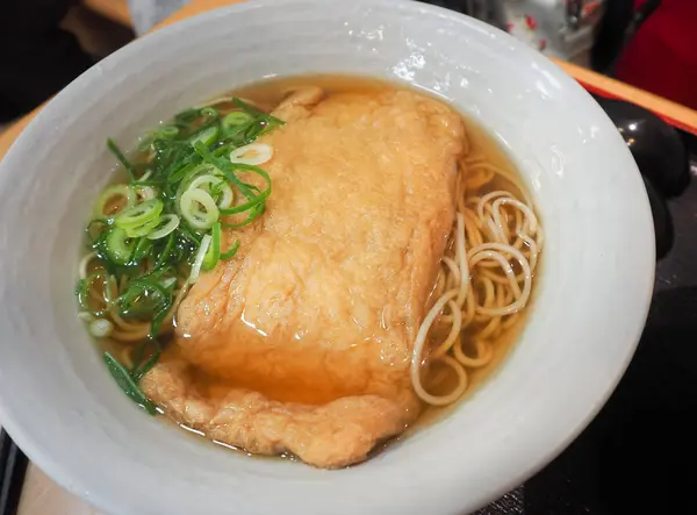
[request] If I'm looking through this camera, how far away is the golden brown tofu?
(A) 150 mm
(B) 258 mm
(C) 51 mm
(D) 87 mm
[reply] (B) 258 mm
